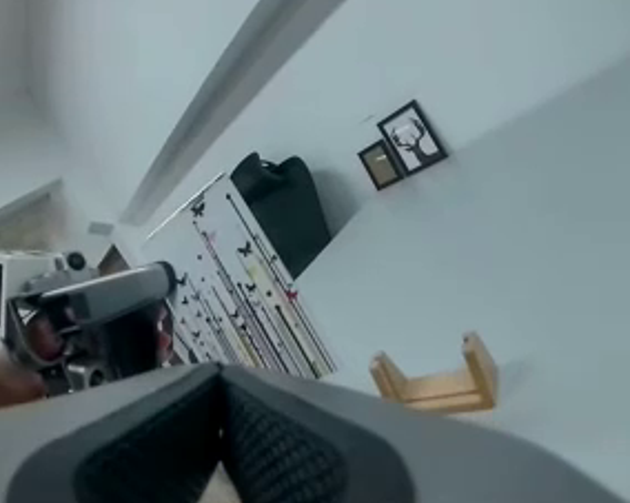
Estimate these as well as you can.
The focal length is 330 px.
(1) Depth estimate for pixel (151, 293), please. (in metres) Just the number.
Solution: 0.210
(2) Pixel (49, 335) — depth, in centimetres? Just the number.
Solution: 21.2
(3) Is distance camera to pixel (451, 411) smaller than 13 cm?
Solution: No.
